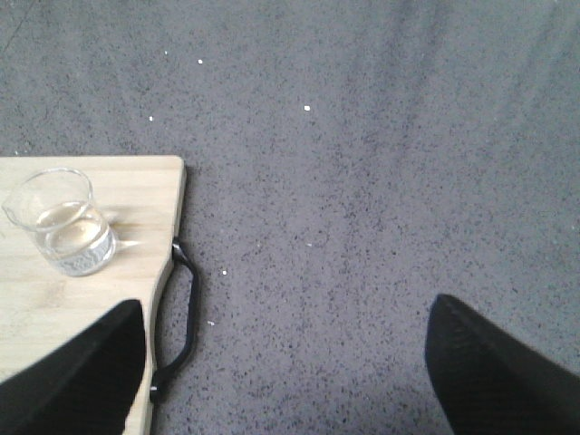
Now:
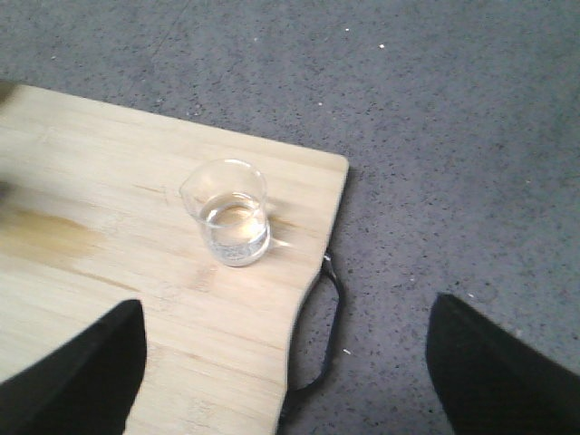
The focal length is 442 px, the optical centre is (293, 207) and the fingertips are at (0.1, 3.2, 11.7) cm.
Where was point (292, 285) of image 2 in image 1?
[144, 277]
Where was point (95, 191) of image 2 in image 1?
out of view
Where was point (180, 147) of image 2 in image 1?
[8, 182]
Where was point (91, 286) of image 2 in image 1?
out of view
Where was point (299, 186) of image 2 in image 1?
[138, 190]
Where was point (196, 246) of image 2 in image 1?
[40, 268]
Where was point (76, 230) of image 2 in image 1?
out of view
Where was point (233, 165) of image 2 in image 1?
[55, 175]
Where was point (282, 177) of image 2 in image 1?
[120, 186]
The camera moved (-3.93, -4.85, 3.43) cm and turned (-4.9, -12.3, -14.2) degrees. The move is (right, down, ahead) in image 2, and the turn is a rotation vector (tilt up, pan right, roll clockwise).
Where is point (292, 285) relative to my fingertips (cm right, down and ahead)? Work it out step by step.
In image 1: (144, 277)
Lens distortion: small
Corrected for the turn = (144, 277) rotated by (4.9, 12.3, 14.2) degrees = (237, 211)
Disparity in y = 211 - 285 = -74 px
Pixels from centre = 211 - 207 = 4 px
Depth = (focal length × move down - pixels from centre × move ahead) / disparity = (442 × (-4.85) - 4 × 3.43) / (-74) = (-2143.7 - 13.72) / (-74) = -2157.42 / (-74) = 29.2 cm
Right of the camera = (x - centre x) × depth / focal length = (292 - 293) × 29.2 / 442 = -0.1 cm
Down from the camera = (y - centre y) × depth / focal length = (285 - 207) × 29.2 / 442 = 5.2 cm
From the fingertips = (right, down, depth) - fingertips = (-0.1, 5.2, 29.2) - (0.1, 3.2, 11.7) = (-0.2, 2.0, 17.5) cm
Would closing now pinch that exact spot? no
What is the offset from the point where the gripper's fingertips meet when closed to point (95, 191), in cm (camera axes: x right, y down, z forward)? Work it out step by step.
In image 1: out of view, so can't triangulate
Depth ≈ 33.2 cm
Right of the camera ≈ -14.7 cm
Down from the camera ≈ -1.2 cm
From the fingertips = (right, down, depth) - fingertips = (-14.7, -1.2, 33.2) - (0.1, 3.2, 11.7) = (-14.8, -4.4, 21.5) cm
Would closing now pinch that exact spot? no
